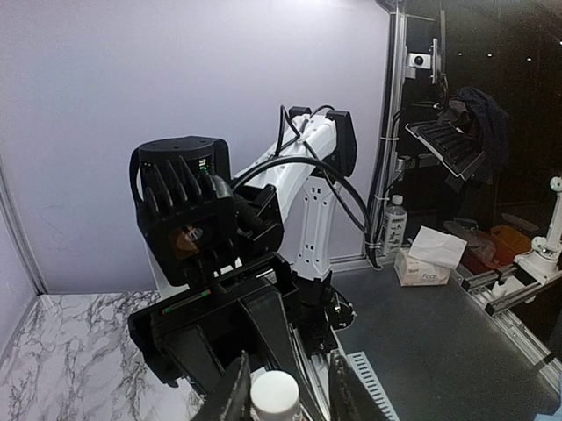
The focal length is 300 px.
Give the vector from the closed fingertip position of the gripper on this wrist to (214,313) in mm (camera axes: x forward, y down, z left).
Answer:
(54, -2, 38)

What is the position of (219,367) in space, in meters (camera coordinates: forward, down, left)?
(0.122, 0.069, 0.030)

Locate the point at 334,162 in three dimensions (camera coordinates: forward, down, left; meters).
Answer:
(0.443, -0.082, -0.073)

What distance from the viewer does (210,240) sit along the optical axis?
120 mm

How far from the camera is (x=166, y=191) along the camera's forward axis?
0.315 ft

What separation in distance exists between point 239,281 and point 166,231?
0.079 meters

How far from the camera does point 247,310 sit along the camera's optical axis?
0.142 metres

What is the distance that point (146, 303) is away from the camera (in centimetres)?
66.5

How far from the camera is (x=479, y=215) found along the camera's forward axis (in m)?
1.465

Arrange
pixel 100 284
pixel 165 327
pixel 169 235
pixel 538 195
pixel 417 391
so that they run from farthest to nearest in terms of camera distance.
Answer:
pixel 538 195
pixel 100 284
pixel 417 391
pixel 165 327
pixel 169 235

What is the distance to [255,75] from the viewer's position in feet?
1.945

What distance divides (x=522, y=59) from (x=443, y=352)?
6.947ft

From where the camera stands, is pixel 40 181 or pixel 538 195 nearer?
pixel 40 181

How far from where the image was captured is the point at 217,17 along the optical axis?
1.696ft

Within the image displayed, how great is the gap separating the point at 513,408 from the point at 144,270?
93.5 centimetres

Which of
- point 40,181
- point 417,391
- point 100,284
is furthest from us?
point 100,284

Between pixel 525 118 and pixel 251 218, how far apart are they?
86.75 inches

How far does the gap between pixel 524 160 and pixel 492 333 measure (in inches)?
63.08

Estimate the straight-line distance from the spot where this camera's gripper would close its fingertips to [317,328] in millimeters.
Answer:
549

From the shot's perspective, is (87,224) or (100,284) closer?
(87,224)

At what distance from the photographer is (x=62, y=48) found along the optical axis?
456mm

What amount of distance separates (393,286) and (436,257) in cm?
13.9

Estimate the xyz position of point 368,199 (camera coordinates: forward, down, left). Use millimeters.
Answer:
(796, -46, -225)

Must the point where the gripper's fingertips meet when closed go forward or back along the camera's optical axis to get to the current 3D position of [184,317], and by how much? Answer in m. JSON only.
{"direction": "forward", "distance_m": 0.049}

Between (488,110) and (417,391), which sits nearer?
(417,391)

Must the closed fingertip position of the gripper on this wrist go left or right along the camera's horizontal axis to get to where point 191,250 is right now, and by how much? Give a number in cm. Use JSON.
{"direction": "left", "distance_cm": 4.0}

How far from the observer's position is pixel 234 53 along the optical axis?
56.2 cm
